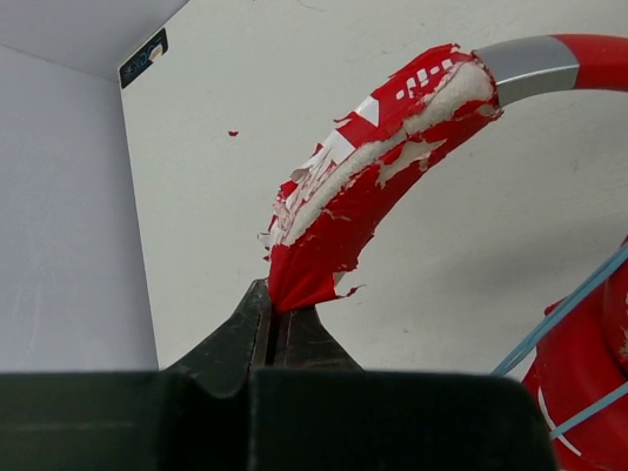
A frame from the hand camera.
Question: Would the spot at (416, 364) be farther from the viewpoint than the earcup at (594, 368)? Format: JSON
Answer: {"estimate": true}

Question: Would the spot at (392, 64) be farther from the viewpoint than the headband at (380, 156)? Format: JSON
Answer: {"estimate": true}

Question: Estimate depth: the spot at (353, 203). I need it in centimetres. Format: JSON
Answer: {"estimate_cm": 10.4}

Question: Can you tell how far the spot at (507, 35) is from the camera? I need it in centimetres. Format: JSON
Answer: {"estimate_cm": 33.9}

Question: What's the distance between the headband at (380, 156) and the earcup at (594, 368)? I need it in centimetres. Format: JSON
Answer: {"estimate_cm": 11.8}

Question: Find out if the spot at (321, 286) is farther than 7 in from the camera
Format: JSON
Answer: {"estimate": false}

